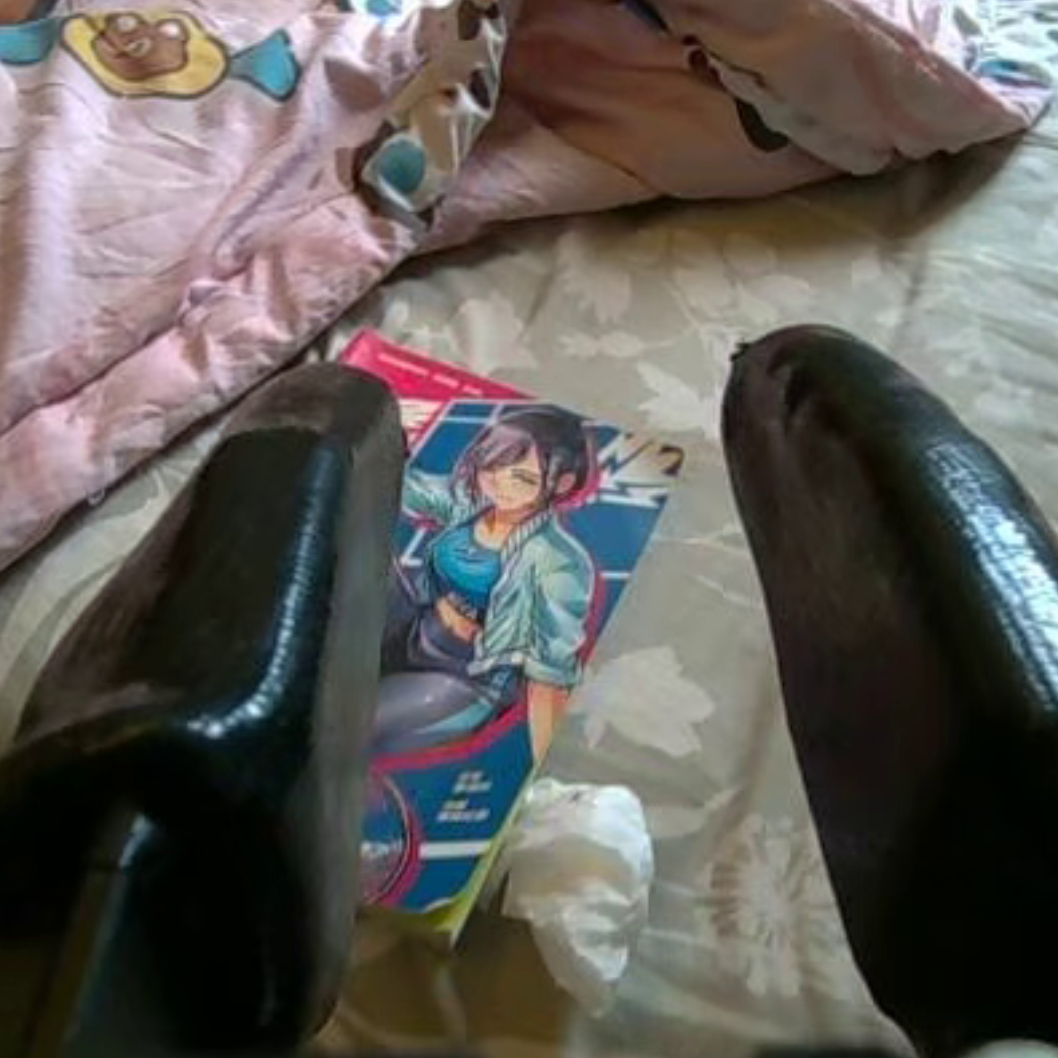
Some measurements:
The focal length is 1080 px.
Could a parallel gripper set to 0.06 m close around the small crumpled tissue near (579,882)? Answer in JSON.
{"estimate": true}
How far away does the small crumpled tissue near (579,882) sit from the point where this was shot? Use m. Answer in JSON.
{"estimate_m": 0.326}
